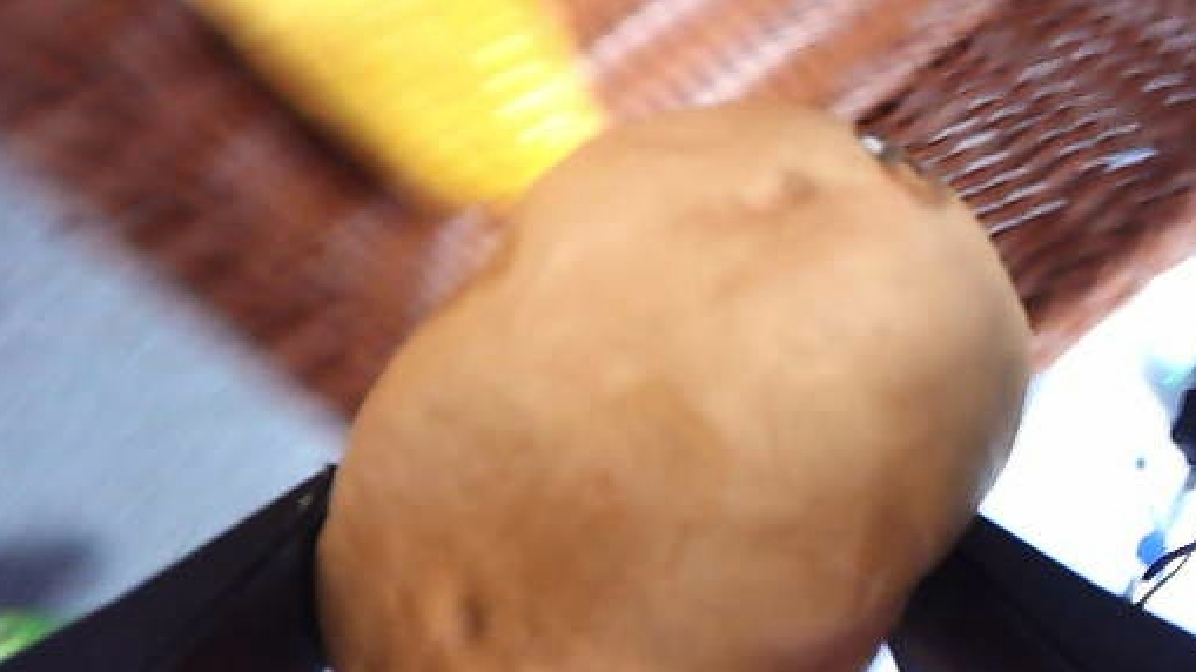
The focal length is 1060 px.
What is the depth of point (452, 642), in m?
0.088
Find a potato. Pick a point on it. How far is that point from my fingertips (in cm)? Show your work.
Where the fingertips would meet: at (606, 496), depth ≈ 13.3 cm
Potato: at (673, 471), depth ≈ 8.1 cm
Forward = object depth − fingertip depth = 8.1 − 13.3 = -5.2 cm
Right of the fingertips ≈ 0.5 cm
Down from the fingertips ≈ -1.2 cm
Total distance = √(forward² + right² + down²) = √((-5.2)² + 0.5² + (-1.2)²) = 5.4 cm
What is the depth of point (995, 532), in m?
0.108
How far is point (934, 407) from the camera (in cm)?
8.4
